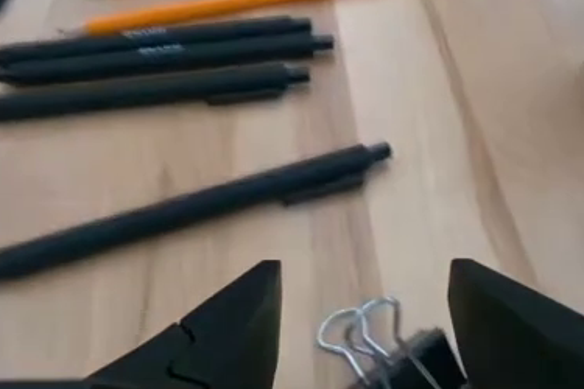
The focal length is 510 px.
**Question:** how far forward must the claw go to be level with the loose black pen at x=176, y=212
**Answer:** about 5.6 centimeters

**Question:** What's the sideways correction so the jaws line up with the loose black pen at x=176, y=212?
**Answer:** 5.6 centimeters left

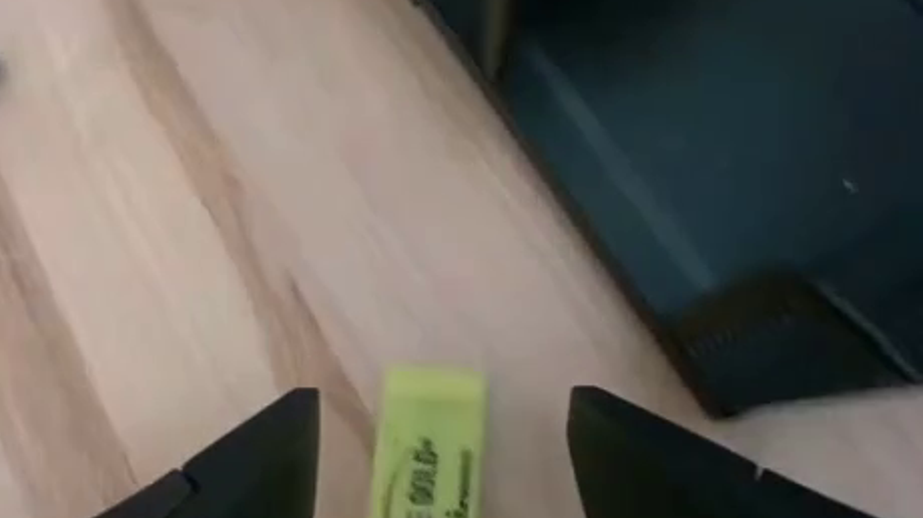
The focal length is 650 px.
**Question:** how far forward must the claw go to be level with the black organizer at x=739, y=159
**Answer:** about 3.7 centimeters

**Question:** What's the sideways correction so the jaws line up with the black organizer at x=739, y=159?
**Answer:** 6.2 centimeters right

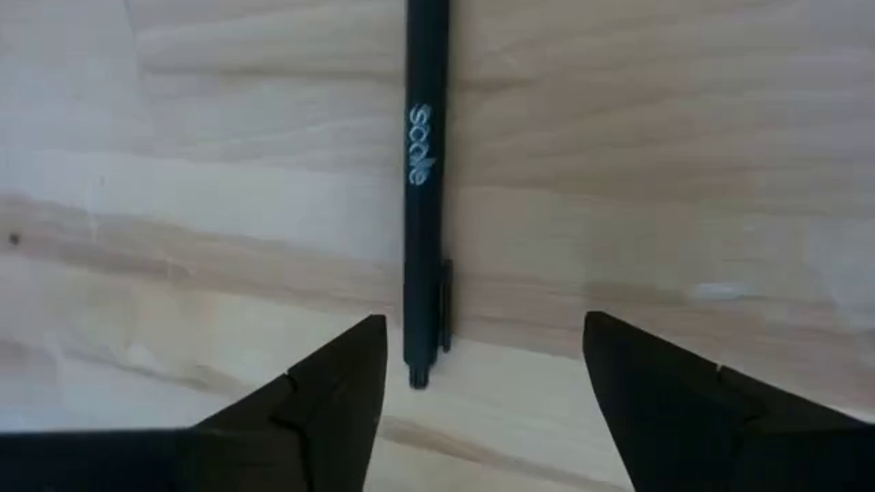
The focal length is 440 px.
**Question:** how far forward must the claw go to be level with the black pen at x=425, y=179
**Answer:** about 1.8 centimeters

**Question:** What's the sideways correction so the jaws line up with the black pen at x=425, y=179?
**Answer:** 1.4 centimeters left

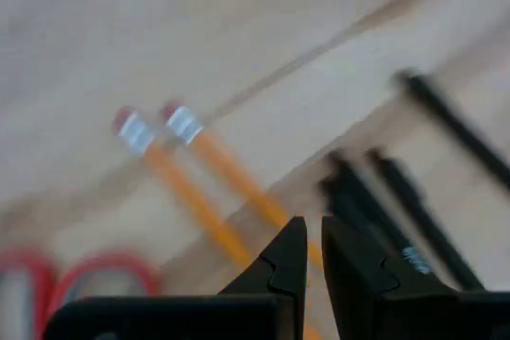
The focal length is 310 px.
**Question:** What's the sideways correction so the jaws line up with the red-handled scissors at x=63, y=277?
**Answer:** 9.9 centimeters left

